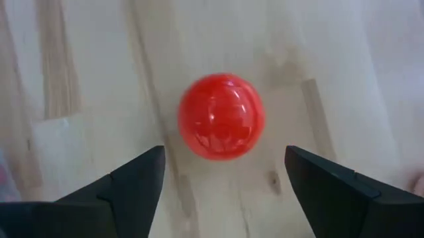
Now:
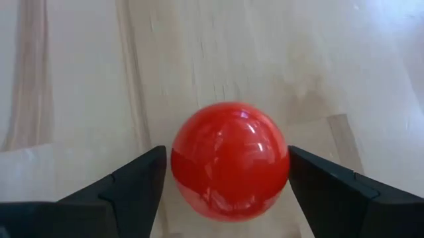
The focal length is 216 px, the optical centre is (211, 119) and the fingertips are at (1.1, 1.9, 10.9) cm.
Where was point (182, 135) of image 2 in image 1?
[184, 102]
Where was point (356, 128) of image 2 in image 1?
[322, 91]
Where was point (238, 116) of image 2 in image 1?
[226, 84]
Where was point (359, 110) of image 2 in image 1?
[325, 76]
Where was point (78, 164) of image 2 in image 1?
[104, 128]
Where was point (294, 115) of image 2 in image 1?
[274, 81]
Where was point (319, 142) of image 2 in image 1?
[293, 102]
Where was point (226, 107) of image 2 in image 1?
[216, 77]
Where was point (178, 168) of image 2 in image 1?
[183, 126]
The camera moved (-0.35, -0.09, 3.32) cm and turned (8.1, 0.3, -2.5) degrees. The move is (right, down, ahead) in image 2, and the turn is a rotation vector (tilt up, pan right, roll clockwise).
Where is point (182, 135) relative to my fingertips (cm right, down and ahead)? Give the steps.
Same point in image 1: (184, 102)
Lens distortion: small
With the camera's turn undone = (184, 102) rotated by (-8.1, -0.3, 2.5) degrees = (183, 131)
Disparity in y = 131 − 135 = -4 px, too small to triangulate
Depth ≈ 9.3 cm
Right of the camera = (x − centre x) × depth ÷ focal length = (182 − 211) × 9.3 ÷ 216 = -1.2 cm
Down from the camera = (y − centre y) × depth ÷ focal length = (135 − 119) × 9.3 ÷ 216 = 0.7 cm
Offset = (right, down, depth) − fingertips = (-1.2, 0.7, 9.3) − (1.1, 1.9, 10.9) = (-2.3, -1.2, -1.6) cm
Between the fingers? maybe
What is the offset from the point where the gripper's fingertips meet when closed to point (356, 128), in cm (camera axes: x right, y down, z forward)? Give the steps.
Same point in image 1: (322, 91)
Lens distortion: small
With the camera's turn undone = (322, 91) rotated by (-8.1, -0.3, 2.5) degrees = (320, 127)
Disparity in x = 320 − 356 = -36 px
Pixels from centre = 320 − 211 = 109 px
Depth = (focal length × move right − pixels from centre × move ahead) ÷ disparity = (216 × (-0.35) − 109 × 3.32) ÷ (-36) = (-75.6 − 361.88) ÷ (-36) = -437.48 ÷ (-36) = 12.2 cm
Right of the camera = (x − centre x) × depth ÷ focal length = (356 − 211) × 12.2 ÷ 216 = 8.2 cm
Down from the camera = (y − centre y) × depth ÷ focal length = (128 − 119) × 12.2 ÷ 216 = 0.5 cm
Offset = (right, down, depth) − fingertips = (8.2, 0.5, 12.2) − (1.1, 1.9, 10.9) = (7.1, -1.4, 1.3) cm
Between the fingers? no
